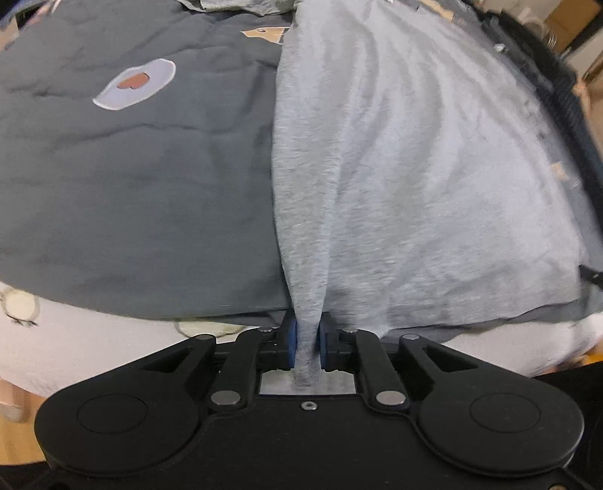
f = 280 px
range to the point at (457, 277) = 7 inches
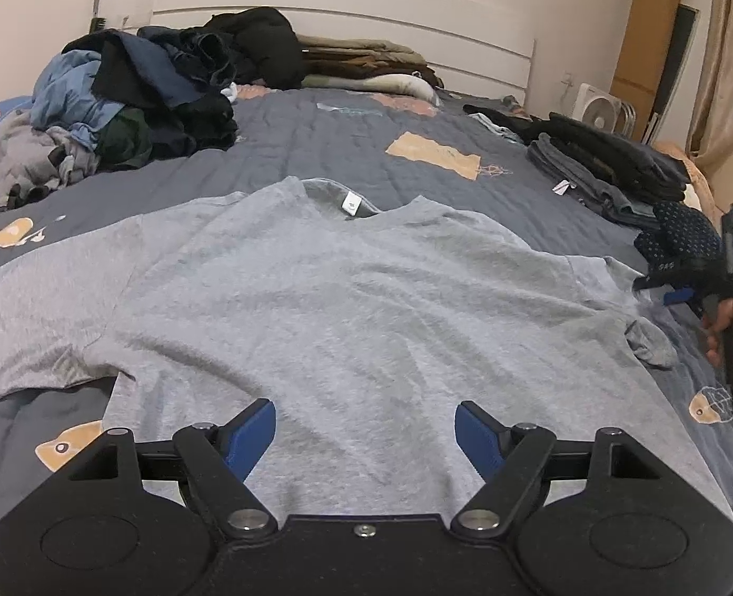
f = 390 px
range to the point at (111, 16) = 45 inches
